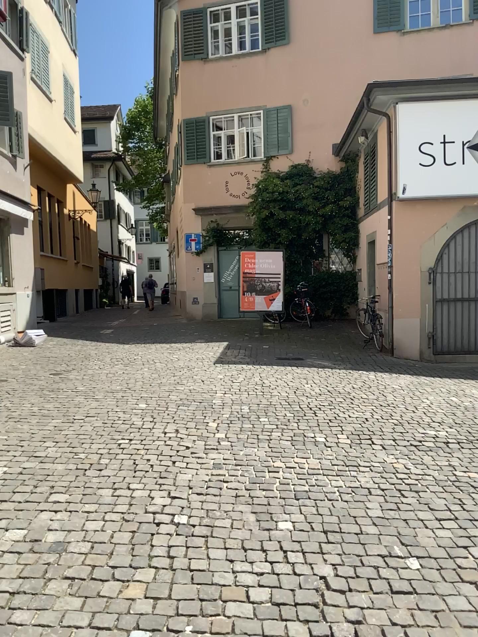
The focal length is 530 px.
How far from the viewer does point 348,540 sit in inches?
115

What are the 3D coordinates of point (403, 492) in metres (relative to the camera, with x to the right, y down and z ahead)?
(1.10, 1.19, 3.58)

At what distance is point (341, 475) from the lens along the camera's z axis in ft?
12.8

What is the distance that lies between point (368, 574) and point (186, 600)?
2.97 ft

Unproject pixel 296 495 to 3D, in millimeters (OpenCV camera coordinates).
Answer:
(371, 1179, 3502)

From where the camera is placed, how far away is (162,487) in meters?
3.52

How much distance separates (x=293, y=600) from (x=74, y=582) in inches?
39.7

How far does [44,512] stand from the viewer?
10.3 feet

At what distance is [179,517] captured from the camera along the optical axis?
3111 mm

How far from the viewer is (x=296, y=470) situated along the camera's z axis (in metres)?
3.97

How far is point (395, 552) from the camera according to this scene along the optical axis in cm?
281

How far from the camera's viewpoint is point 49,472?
3729 millimetres

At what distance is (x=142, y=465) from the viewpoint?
391 cm

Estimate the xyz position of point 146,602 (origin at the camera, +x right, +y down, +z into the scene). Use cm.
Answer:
(-41, 125, 232)
